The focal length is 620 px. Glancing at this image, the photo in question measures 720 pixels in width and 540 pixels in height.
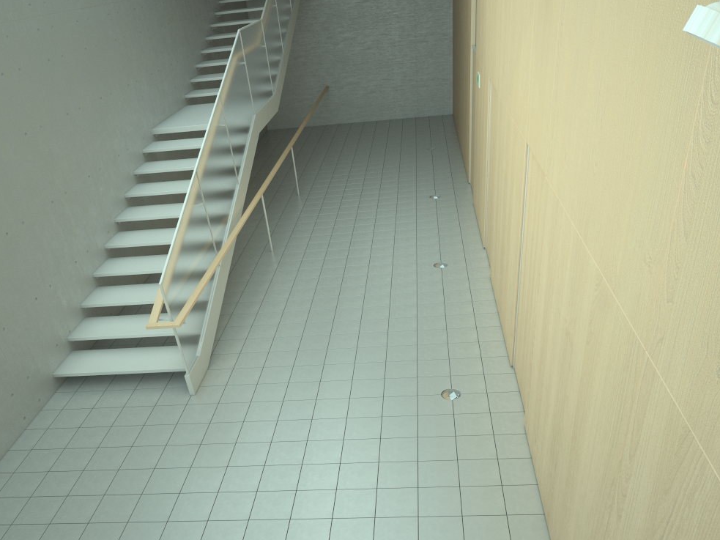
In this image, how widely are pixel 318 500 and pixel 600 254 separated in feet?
9.11

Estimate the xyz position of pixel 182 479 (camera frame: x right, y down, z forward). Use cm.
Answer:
(-148, 169, 494)

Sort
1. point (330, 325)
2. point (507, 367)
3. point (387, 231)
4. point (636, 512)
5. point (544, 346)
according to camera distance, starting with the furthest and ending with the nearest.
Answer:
point (387, 231) → point (330, 325) → point (507, 367) → point (544, 346) → point (636, 512)

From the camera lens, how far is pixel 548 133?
4.38m

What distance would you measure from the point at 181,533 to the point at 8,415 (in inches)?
94.5

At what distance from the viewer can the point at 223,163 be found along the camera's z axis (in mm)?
8072

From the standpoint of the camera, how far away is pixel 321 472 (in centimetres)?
487

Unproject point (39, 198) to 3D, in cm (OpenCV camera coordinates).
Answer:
(-327, -68, 686)

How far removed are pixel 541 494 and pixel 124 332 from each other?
4.74 meters

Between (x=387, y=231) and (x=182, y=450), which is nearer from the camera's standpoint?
(x=182, y=450)

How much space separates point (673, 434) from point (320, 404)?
410 centimetres

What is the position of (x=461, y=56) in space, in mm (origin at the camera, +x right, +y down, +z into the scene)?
(1909, -3821, 13242)

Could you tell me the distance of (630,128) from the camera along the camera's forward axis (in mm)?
2667

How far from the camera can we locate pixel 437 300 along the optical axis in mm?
7604

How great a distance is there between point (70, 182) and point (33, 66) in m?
1.10

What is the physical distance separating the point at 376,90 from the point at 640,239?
49.9 ft

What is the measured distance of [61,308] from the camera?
6874 millimetres

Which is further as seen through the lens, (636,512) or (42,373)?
(42,373)

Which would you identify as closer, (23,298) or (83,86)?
(23,298)

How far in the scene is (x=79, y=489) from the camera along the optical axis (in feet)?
16.2

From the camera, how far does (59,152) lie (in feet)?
24.3

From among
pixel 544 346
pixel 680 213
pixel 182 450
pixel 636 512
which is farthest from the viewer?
pixel 182 450

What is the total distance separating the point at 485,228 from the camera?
883 cm
